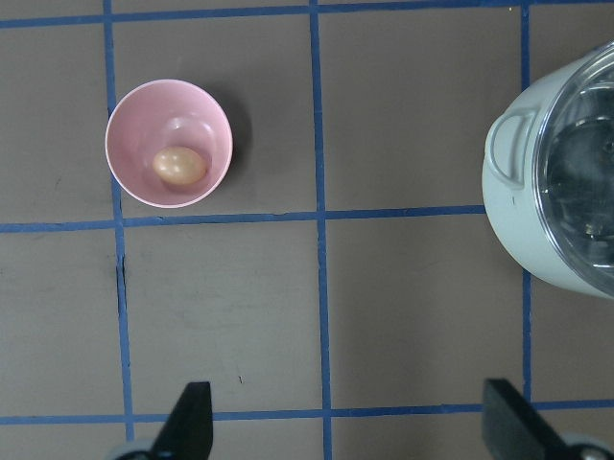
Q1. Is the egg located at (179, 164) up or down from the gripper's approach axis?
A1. It's up in the gripper's frame.

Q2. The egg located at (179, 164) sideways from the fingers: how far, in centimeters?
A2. Roughly 15.4 centimeters to the left.

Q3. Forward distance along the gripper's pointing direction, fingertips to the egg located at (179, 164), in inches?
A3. Approx. 13.2 inches.

